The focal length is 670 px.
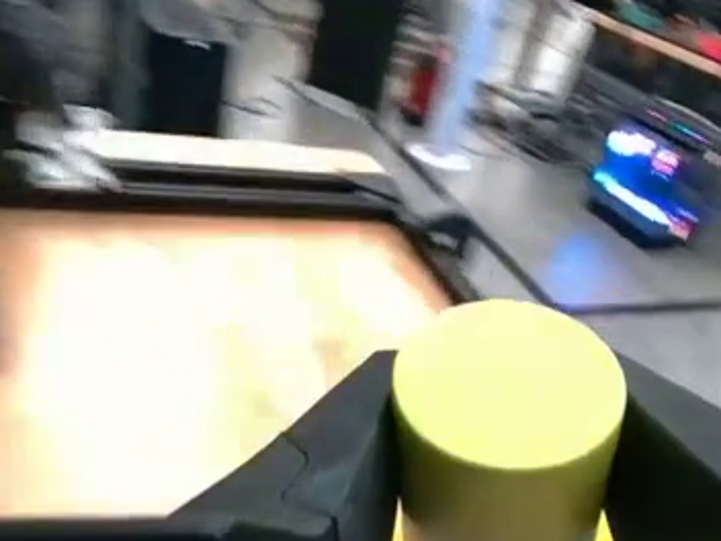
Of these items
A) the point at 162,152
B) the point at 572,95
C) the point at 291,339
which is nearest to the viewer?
the point at 291,339

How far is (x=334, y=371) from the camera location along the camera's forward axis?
1.596 feet

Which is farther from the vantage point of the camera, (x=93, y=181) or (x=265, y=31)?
(x=265, y=31)

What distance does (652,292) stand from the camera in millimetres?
2827

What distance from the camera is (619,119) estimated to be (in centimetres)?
346.2

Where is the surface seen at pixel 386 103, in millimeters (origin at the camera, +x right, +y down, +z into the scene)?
(159, -991, 4008)

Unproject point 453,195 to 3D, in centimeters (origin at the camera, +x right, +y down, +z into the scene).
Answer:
(46.7, -37.1, 331.7)

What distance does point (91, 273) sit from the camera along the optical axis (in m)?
0.530

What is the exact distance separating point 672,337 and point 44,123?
8.019 feet

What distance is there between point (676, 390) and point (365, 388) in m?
0.041

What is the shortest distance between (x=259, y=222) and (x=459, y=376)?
1.951 ft

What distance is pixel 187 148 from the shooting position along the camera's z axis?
2.510ft

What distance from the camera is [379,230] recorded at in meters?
0.701

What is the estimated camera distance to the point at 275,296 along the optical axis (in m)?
0.557

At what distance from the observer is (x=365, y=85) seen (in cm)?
355.6

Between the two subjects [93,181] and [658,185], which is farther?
[658,185]

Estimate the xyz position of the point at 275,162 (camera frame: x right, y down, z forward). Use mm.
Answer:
(-96, -123, 786)

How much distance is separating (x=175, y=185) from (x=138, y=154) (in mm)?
76

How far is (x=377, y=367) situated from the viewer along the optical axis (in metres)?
0.097

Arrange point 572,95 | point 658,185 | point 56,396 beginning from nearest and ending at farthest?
point 56,396, point 658,185, point 572,95

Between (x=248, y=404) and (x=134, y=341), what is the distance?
97mm

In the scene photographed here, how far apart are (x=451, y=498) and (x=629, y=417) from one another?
2.6 centimetres

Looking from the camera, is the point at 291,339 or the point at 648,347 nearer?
the point at 291,339
